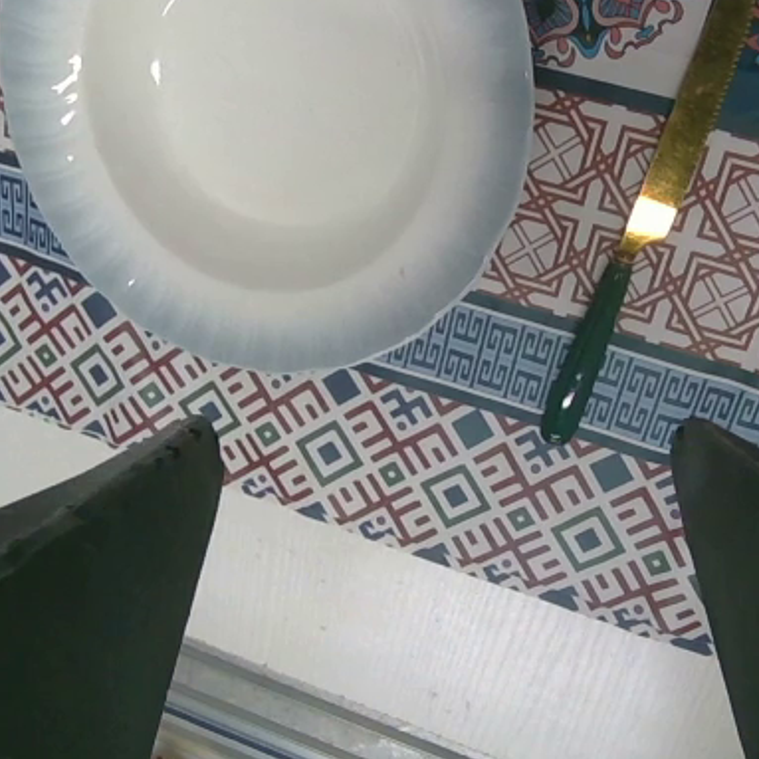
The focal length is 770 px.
> Which side of centre would the green handle appear on in a copy of this photo wrongly mirrored left-to-right once, right or left?
left
> If the camera image were accidentally flipped horizontally once, which side of the gripper would the green handle be on, left or right?
left
